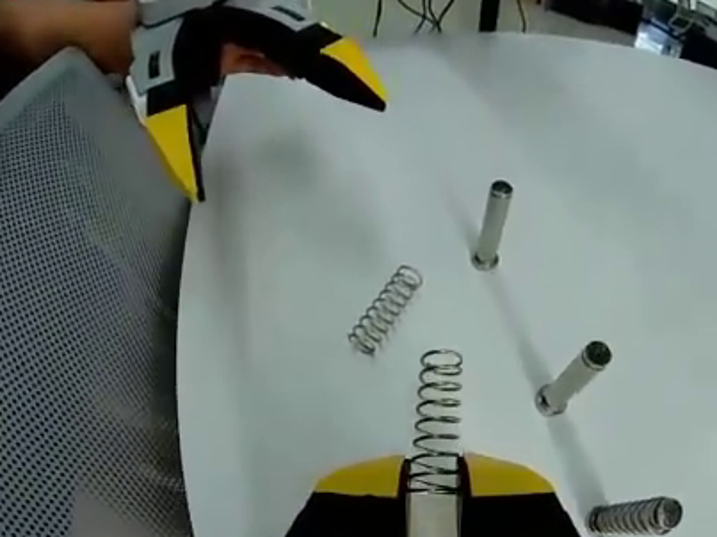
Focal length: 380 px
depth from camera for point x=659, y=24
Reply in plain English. From where the picture was taken, point x=659, y=24 is about 111.7 in away.
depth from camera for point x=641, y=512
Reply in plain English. From where the picture was taken, point x=641, y=512 is about 3.4 in away.
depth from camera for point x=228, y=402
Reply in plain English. From where the picture was taken, point x=228, y=402 is about 7.2 in away.
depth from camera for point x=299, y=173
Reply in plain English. From where the picture was taken, point x=299, y=173 is about 11.6 in away.
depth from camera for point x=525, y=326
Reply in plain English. From where the picture was taken, point x=525, y=326 is about 7.5 in away.
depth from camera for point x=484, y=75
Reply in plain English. From where the picture was taken, point x=484, y=75 is about 15.7 in away.
